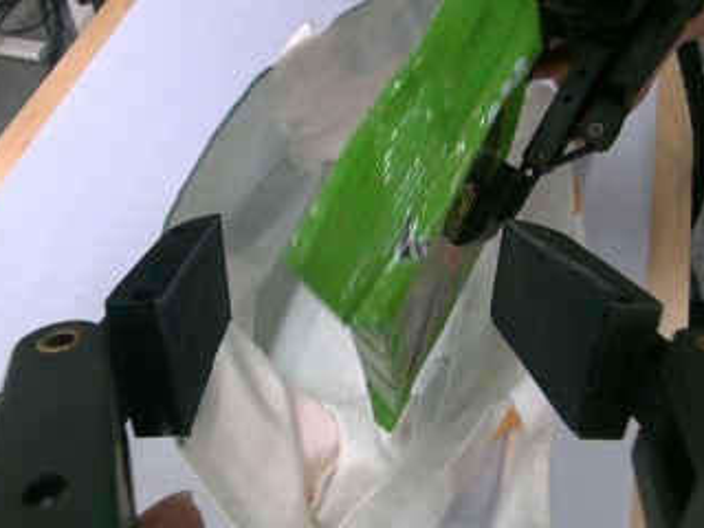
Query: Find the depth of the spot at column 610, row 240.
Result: ~33.1 cm
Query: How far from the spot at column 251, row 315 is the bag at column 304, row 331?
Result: ~3.9 cm
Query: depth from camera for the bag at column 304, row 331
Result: ~31.3 cm
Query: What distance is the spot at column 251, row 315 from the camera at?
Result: ~29.3 cm
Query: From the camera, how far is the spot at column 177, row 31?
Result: ~46.1 cm
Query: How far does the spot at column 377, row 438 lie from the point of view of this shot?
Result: ~24.6 cm
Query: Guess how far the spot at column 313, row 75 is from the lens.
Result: ~28.8 cm
